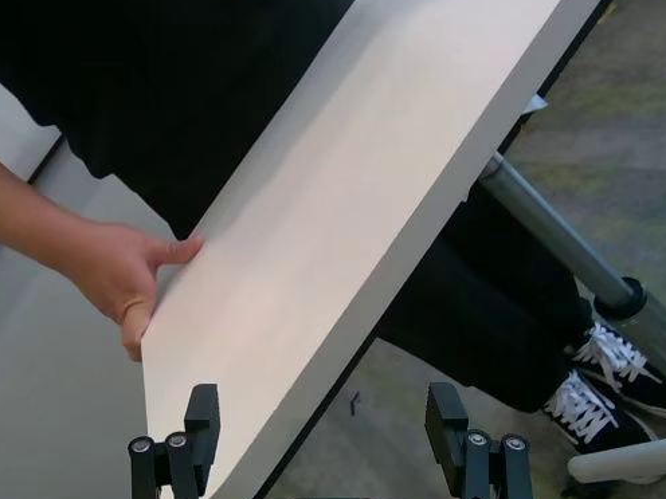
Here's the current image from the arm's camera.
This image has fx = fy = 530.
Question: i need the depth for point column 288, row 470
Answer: about 59.3 inches

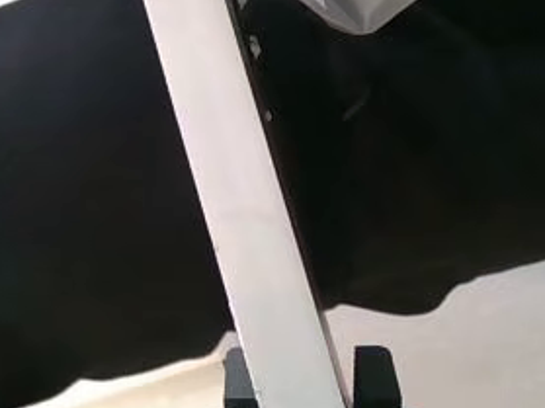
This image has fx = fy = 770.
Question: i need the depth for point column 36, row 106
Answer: about 23.3 inches

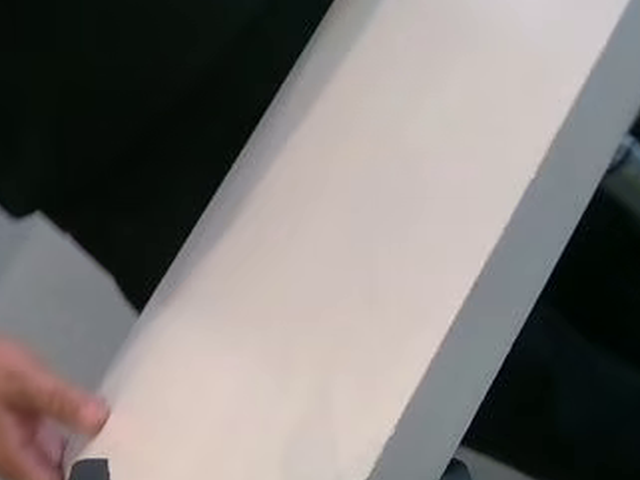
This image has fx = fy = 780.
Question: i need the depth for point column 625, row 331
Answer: about 31.0 inches

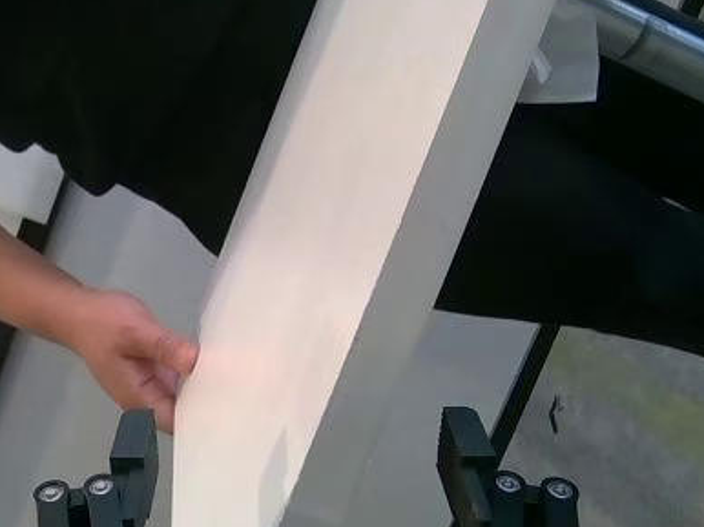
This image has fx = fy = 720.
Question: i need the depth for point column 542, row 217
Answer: about 24.5 inches

